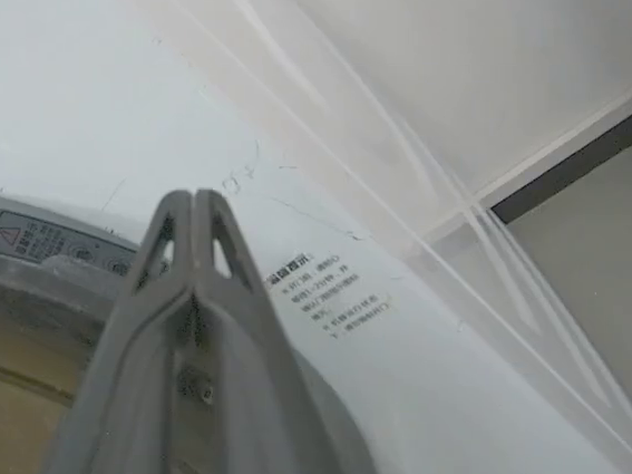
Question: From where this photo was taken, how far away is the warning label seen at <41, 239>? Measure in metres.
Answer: 0.197 m.

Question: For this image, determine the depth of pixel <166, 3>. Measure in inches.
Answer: I'd estimate 7.1 in.

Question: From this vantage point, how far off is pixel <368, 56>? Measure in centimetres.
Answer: It's about 69.4 cm away.

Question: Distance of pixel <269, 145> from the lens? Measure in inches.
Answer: It's about 7.8 in away.

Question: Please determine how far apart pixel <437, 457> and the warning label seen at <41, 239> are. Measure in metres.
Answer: roughly 0.228 m

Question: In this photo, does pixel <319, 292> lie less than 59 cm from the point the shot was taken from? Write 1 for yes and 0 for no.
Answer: 1

